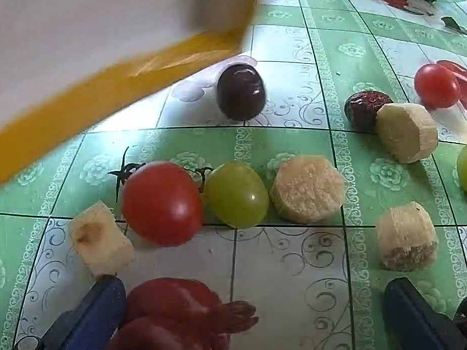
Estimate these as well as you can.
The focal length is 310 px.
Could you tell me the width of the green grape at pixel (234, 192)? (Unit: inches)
~0.9 inches
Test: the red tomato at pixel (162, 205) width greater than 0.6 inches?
yes
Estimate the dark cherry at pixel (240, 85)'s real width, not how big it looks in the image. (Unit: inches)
~1.0 inches
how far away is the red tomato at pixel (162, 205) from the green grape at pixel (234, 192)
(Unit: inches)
~1.1 inches
